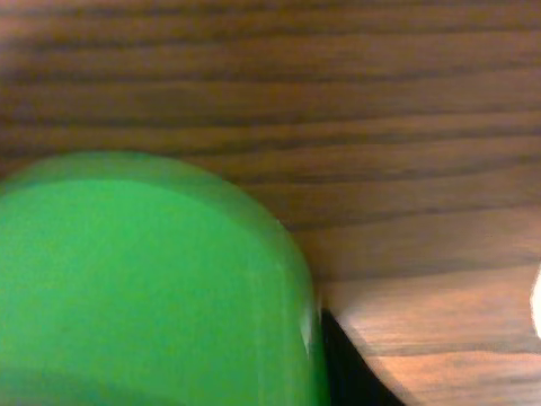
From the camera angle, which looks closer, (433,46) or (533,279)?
(433,46)

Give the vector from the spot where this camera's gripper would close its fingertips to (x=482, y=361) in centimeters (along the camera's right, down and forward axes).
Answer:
(6.0, 1.4, 1.4)

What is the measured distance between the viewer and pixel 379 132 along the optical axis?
0.247 feet

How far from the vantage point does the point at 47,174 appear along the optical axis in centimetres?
7.8

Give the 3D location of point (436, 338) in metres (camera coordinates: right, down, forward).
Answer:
(0.048, 0.040, 0.103)

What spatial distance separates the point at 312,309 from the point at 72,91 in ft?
0.230

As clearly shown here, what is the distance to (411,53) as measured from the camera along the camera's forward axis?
6.8 centimetres

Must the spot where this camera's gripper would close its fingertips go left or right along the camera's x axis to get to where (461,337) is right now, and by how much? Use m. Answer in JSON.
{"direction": "right", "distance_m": 0.051}

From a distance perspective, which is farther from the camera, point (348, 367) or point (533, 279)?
point (533, 279)

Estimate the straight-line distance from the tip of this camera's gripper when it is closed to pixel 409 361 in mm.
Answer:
41

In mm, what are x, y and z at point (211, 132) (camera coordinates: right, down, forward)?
(-12, -14, 75)

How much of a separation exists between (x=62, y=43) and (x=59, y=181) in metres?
0.028

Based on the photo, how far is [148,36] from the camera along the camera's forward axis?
0.219 ft

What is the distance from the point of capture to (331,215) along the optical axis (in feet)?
0.277

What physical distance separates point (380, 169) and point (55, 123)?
0.067 metres

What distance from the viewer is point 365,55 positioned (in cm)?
6.9

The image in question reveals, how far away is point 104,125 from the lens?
7.4 centimetres

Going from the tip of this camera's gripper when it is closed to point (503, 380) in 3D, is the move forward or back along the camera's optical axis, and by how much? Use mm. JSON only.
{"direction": "forward", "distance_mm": 18}

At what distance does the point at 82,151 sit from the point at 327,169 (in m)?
0.051

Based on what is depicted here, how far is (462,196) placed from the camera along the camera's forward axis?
0.271 feet

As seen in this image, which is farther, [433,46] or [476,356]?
[476,356]

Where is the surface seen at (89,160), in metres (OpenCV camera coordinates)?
(-0.037, -0.009, 0.077)

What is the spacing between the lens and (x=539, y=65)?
6.9cm

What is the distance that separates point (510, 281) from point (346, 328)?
0.150 ft
